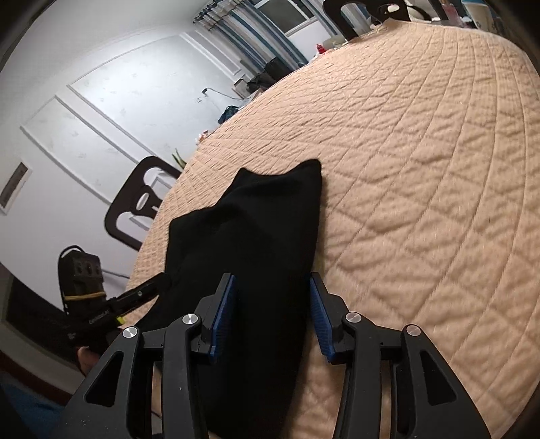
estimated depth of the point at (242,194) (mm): 186
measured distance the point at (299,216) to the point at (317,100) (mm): 235
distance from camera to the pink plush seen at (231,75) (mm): not in frame
